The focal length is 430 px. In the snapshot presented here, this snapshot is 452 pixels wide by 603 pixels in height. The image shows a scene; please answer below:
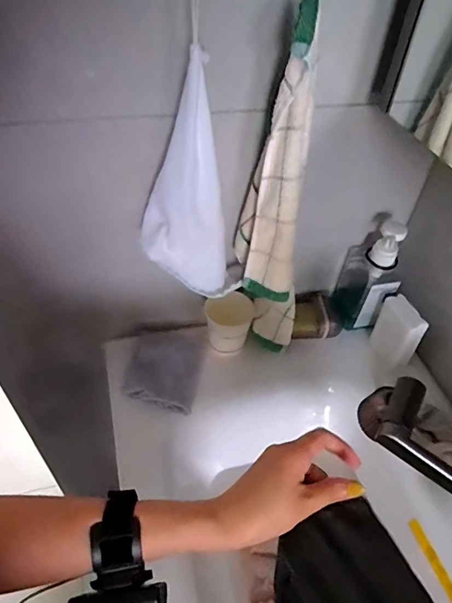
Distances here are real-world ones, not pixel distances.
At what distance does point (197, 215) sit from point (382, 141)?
250 mm

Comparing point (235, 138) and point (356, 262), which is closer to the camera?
point (235, 138)

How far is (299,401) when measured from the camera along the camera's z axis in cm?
63.8

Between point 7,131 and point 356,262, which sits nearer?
point 7,131

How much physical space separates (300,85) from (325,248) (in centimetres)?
27.5

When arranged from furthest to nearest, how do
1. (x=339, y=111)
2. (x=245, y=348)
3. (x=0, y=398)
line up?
(x=0, y=398) > (x=245, y=348) > (x=339, y=111)

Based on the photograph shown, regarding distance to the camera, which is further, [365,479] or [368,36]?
[365,479]

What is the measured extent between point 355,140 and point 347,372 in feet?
1.092

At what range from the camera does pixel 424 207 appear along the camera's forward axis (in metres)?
0.624

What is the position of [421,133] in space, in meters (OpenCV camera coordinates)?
(0.235, -0.201, 0.522)

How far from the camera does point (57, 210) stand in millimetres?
641

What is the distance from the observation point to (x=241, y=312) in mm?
675

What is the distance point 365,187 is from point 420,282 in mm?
178

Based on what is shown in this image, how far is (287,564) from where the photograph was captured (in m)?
0.359

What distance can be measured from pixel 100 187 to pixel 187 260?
191mm

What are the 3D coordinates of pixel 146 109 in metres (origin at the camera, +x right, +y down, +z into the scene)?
(-0.082, -0.198, 0.450)

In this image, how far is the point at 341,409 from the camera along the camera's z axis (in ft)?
2.068

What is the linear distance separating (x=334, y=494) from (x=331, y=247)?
375 millimetres

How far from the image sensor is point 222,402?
62.3 centimetres

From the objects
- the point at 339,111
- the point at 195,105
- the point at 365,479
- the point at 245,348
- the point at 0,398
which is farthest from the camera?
the point at 0,398

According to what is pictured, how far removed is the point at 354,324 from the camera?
703mm

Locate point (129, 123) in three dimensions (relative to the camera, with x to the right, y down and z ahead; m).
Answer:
(-0.102, -0.189, 0.461)

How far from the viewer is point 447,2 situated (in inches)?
17.40
